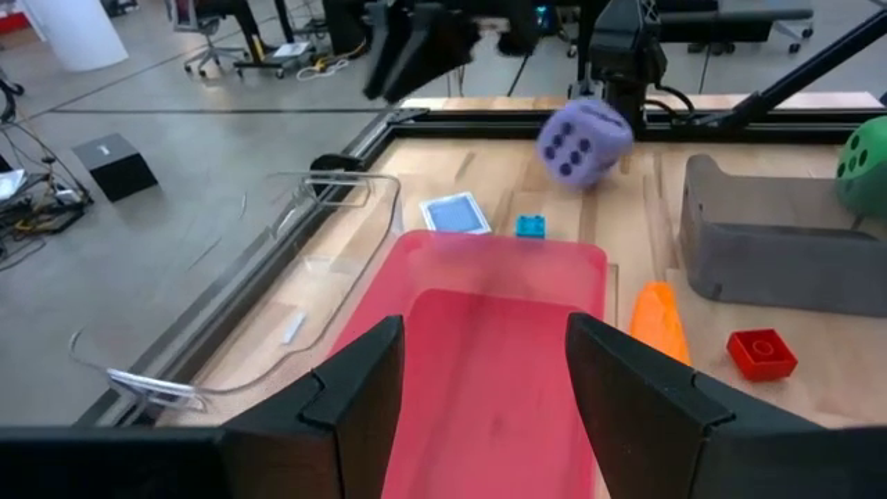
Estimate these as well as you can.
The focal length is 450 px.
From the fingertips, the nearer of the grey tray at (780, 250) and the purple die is the grey tray.
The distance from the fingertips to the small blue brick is 39 centimeters.
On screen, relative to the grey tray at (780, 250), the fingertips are lower.
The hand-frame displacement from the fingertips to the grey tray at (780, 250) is 25 centimeters right, 6 centimeters down and 23 centimeters forward.
